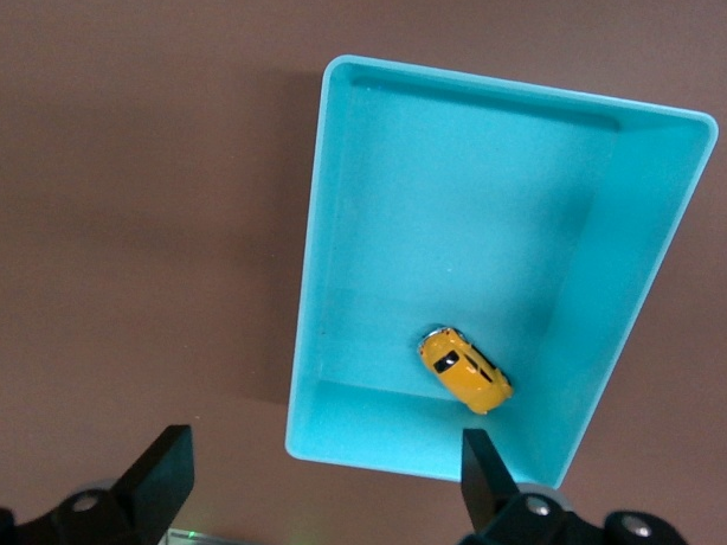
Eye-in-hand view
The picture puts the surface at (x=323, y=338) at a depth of 458 millimetres.
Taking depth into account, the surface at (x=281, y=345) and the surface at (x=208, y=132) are 214 millimetres apart.
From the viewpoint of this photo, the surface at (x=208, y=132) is 386 millimetres away.
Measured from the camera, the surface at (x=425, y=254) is 421 millimetres away.
